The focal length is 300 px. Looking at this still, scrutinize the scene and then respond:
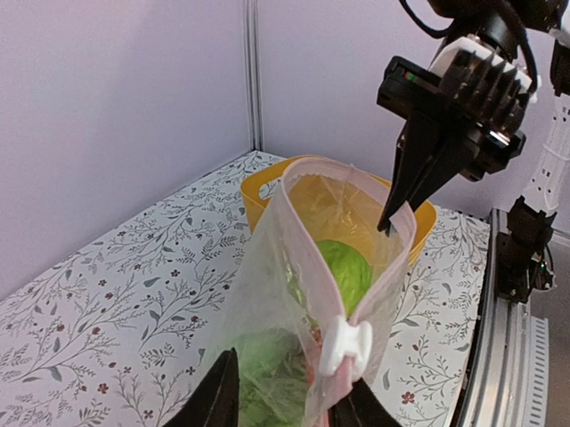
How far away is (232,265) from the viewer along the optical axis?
51.6 cm

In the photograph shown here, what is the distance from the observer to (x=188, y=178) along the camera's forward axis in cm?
77.8

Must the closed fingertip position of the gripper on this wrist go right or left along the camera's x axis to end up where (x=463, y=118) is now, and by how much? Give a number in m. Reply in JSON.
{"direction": "right", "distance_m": 0.106}

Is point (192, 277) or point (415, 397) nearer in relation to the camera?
point (415, 397)

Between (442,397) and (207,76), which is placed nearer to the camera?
(442,397)

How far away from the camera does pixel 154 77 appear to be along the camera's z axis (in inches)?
23.55

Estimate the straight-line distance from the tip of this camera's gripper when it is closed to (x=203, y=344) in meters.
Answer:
0.339

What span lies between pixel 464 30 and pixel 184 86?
2.159 ft

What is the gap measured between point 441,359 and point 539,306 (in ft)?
0.799

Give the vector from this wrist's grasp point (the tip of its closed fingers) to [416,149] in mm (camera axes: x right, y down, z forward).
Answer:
(78, -87, 71)

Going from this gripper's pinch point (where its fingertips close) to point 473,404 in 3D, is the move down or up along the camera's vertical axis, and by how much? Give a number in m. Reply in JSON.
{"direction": "down", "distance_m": 0.197}

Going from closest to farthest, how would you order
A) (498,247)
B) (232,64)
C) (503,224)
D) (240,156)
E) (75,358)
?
1. (75,358)
2. (498,247)
3. (503,224)
4. (232,64)
5. (240,156)

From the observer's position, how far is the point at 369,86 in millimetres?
693

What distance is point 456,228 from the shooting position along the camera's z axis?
23.09 inches

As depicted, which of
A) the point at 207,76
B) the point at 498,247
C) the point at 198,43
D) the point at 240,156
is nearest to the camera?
the point at 498,247

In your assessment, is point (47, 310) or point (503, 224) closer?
point (47, 310)

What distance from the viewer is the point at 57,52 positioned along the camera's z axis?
39.8cm

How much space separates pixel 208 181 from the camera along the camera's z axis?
774mm

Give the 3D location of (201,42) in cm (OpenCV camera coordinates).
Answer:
(-20.3, -42.2, 66.9)

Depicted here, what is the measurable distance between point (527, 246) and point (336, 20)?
2.164 ft

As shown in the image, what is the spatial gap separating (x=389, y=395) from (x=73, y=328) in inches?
18.74

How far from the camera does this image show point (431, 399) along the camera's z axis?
11.71 inches

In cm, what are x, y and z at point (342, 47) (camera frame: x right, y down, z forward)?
(15.1, -40.8, 68.0)

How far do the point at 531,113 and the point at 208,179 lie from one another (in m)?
0.818

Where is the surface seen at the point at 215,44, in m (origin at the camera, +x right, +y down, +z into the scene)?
(-0.177, -0.435, 0.708)

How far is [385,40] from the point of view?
610 mm

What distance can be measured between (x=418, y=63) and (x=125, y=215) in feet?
2.502
